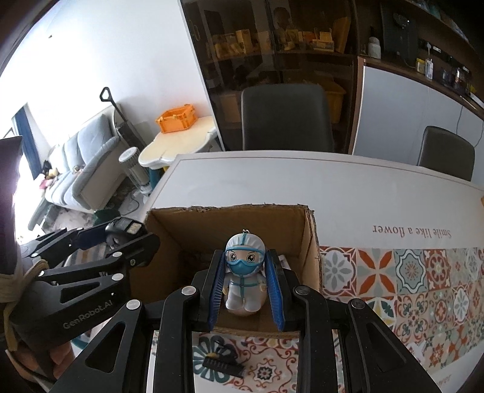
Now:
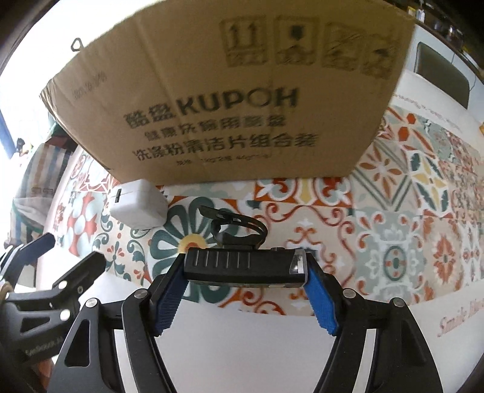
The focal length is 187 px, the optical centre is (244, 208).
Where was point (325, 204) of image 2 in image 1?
[282, 348]
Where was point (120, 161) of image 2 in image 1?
hidden
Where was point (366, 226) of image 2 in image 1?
hidden
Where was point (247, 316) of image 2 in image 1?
[235, 389]
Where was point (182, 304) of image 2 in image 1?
[205, 381]
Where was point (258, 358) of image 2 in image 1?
out of view
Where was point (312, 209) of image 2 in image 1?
[274, 350]
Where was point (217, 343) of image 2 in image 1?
out of view
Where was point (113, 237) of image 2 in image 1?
hidden
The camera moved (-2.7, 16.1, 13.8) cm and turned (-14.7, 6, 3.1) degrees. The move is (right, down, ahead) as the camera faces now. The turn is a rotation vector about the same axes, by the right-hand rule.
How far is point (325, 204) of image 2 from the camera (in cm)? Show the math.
Same point in image 1: (282, 348)
Lens distortion: too large to triangulate
Depth ~ 15.5 cm
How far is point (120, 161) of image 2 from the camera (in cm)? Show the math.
Same point in image 1: hidden, so can't triangulate
Depth ~ 13.1 cm
